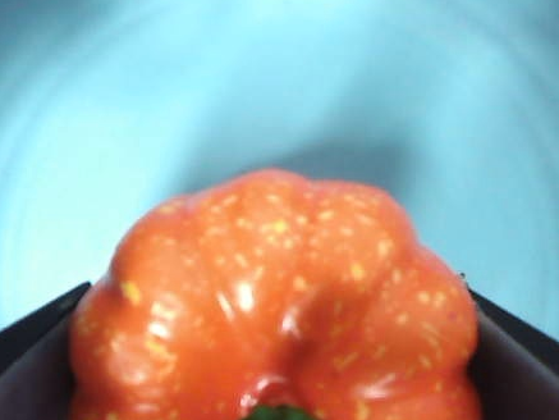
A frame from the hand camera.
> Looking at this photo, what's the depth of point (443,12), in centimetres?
15.5
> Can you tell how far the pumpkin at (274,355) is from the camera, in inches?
3.7
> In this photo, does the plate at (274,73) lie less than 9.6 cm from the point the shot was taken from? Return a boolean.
false
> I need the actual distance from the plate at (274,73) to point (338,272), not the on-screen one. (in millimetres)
84
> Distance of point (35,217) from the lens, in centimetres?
16.2
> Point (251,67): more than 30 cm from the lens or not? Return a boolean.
false
